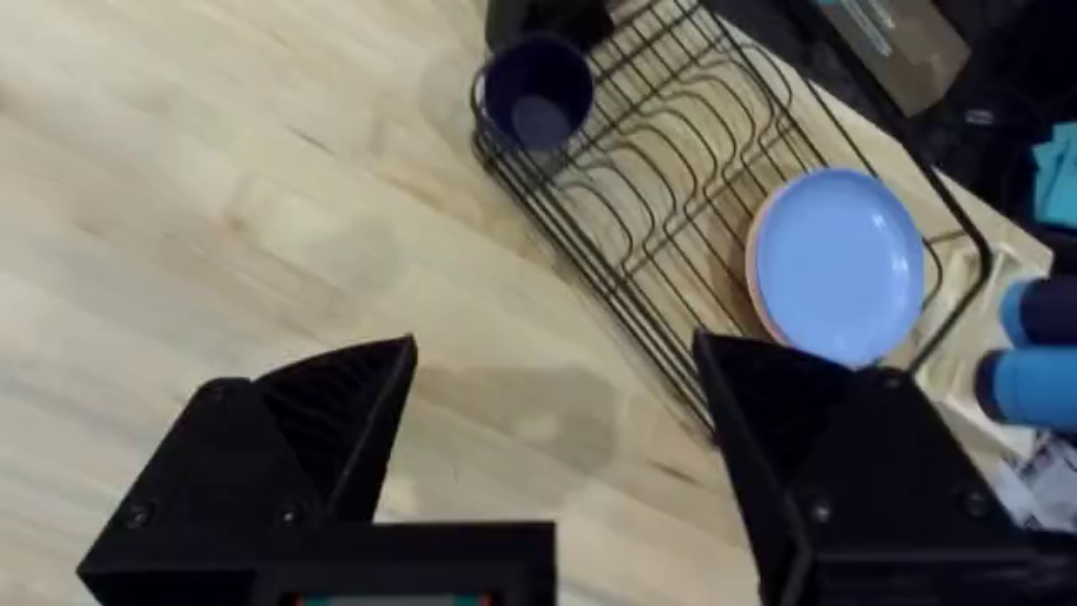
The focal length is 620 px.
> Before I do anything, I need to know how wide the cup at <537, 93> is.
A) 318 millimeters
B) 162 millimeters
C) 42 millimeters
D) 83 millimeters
D) 83 millimeters
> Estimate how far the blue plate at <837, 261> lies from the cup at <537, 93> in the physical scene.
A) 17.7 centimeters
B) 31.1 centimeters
B) 31.1 centimeters
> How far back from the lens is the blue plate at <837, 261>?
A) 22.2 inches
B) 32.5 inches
A) 22.2 inches
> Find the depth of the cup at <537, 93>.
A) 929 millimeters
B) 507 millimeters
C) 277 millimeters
B) 507 millimeters
